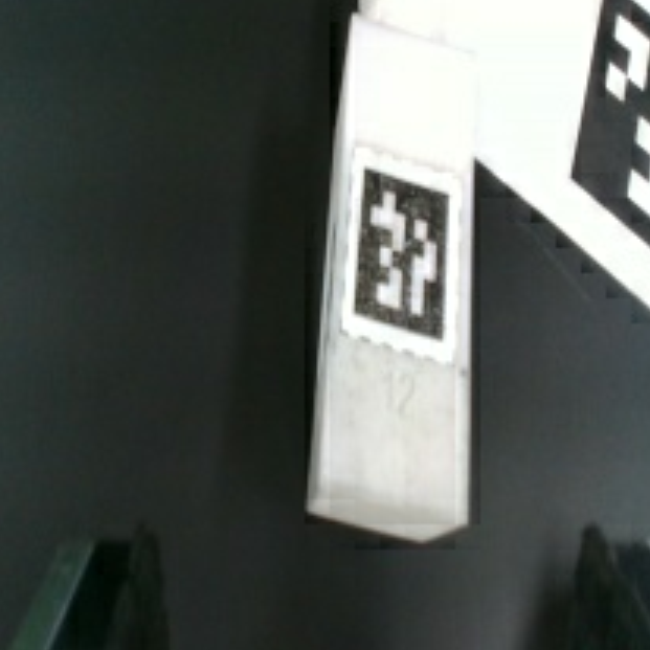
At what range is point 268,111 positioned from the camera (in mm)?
142

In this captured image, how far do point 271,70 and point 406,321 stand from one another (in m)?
0.066

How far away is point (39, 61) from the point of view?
13.7 centimetres

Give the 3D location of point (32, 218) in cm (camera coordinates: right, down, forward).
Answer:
(-7.5, -1.5, 12.9)

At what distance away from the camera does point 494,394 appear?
135 mm

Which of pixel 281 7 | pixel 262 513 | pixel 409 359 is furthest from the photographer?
pixel 281 7

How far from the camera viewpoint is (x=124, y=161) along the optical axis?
0.134m

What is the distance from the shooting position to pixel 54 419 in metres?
0.121

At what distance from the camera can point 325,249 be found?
136 millimetres

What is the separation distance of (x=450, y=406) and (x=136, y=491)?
0.245 feet

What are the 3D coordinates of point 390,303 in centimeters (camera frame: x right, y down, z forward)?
(1.4, -0.3, 10.4)

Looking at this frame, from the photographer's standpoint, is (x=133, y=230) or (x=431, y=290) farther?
(x=133, y=230)

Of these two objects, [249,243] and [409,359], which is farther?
[249,243]

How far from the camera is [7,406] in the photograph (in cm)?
12.1

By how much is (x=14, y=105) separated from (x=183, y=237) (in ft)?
0.163

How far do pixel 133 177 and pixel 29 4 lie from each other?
4.2 cm

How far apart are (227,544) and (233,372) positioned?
0.079 ft

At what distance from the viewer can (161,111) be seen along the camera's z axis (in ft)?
0.453

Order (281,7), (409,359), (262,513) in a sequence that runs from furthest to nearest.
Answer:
(281,7) > (262,513) > (409,359)

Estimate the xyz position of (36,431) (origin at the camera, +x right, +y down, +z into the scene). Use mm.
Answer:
(-69, 14, 120)

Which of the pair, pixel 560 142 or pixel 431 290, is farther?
pixel 560 142

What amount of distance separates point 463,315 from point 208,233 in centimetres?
6.8

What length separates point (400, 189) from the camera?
109 millimetres
